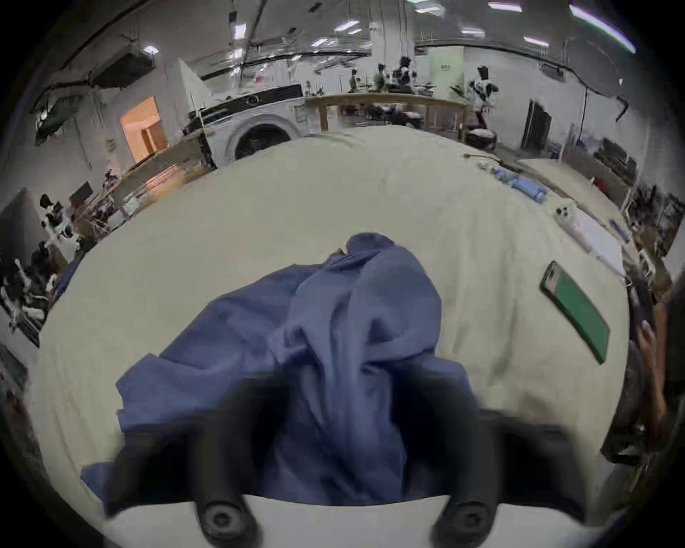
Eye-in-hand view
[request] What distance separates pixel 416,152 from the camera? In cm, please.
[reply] 47.7
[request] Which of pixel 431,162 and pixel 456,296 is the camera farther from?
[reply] pixel 431,162
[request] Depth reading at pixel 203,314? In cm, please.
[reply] 18.9
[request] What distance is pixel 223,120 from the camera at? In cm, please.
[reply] 74.1
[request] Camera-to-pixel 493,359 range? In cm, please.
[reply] 14.1
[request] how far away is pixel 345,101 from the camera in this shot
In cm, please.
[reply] 94.2
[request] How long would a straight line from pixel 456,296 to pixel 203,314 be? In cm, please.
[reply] 27.1
